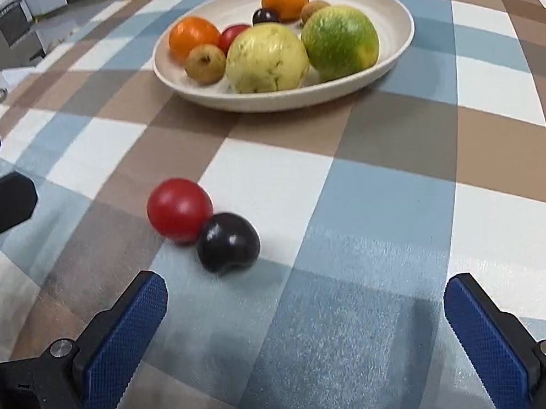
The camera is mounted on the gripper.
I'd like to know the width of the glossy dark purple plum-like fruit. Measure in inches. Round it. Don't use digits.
one inch
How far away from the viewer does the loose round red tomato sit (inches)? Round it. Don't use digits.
six inches
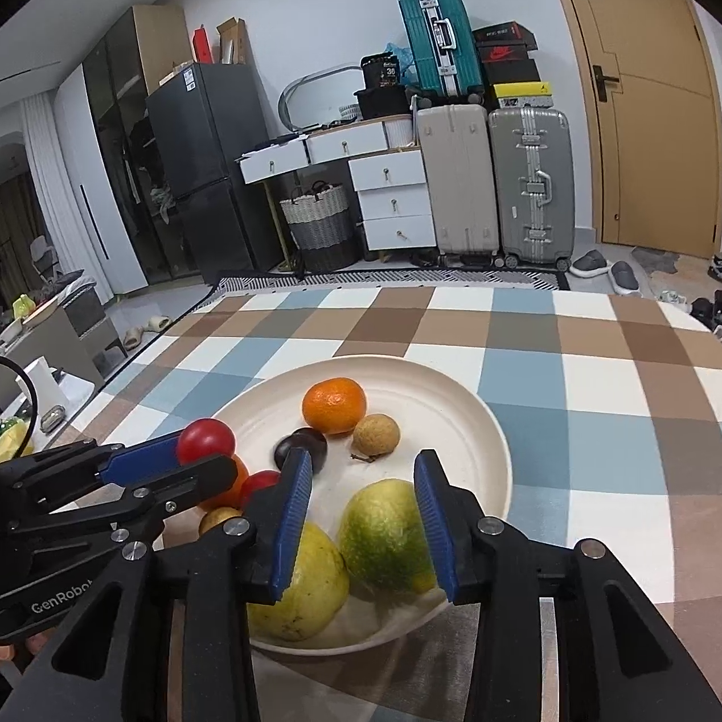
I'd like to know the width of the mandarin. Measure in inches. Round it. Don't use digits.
two inches
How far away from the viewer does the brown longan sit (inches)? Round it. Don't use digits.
nine inches
